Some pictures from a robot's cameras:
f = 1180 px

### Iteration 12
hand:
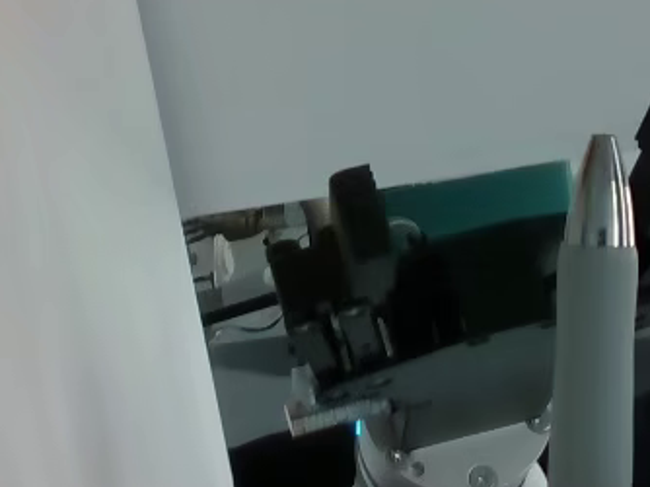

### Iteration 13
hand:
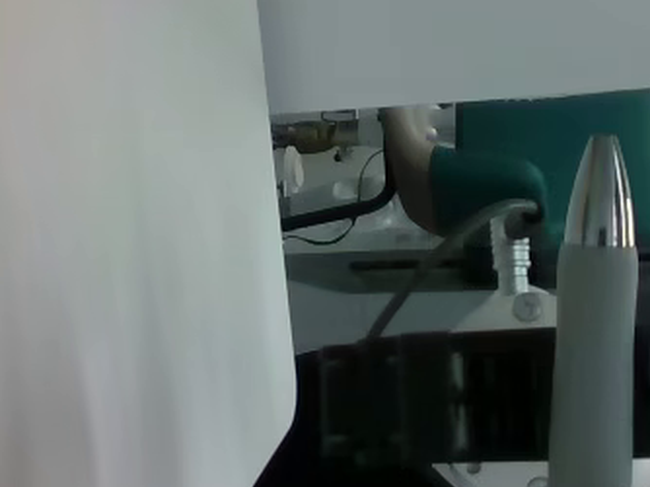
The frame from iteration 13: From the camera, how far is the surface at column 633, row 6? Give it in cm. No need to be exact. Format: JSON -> {"answer_cm": 73}
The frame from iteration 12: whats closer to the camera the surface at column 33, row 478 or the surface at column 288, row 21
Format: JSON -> {"answer": "surface at column 33, row 478"}
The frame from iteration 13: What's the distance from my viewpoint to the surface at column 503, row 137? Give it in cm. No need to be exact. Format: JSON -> {"answer_cm": 178}
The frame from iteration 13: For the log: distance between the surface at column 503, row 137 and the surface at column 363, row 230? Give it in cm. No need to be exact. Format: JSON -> {"answer_cm": 34}
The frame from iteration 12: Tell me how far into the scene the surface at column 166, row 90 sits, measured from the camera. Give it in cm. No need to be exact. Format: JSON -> {"answer_cm": 78}
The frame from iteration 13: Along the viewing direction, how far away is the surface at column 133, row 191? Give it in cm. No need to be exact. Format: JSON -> {"answer_cm": 54}
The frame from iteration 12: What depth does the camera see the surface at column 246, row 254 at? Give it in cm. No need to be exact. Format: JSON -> {"answer_cm": 244}
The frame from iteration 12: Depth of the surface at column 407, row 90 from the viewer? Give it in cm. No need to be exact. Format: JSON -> {"answer_cm": 76}
